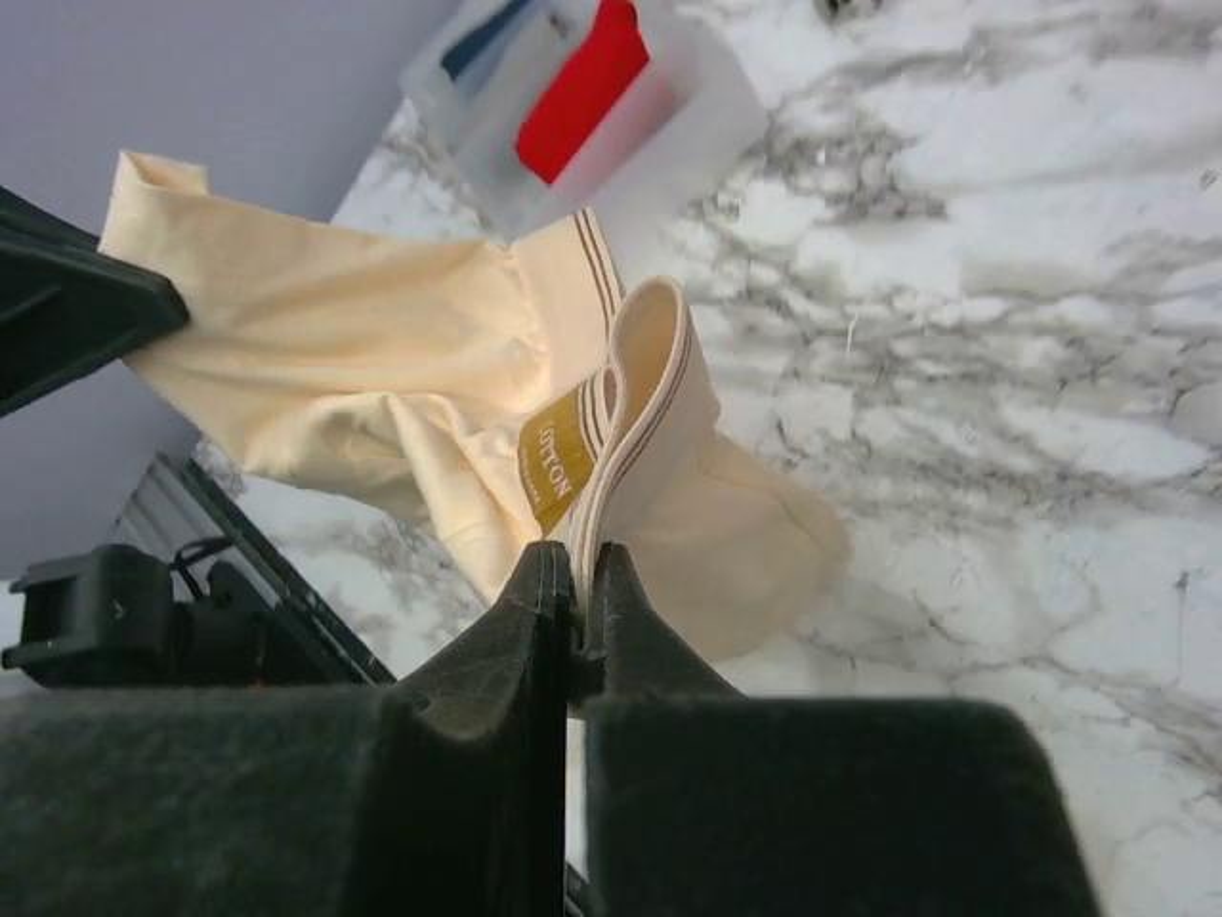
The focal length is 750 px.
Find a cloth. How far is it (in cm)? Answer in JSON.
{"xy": [592, 81], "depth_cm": 47.2}
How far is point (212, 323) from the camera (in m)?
0.233
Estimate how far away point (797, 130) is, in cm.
45.0
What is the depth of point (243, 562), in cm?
59.0
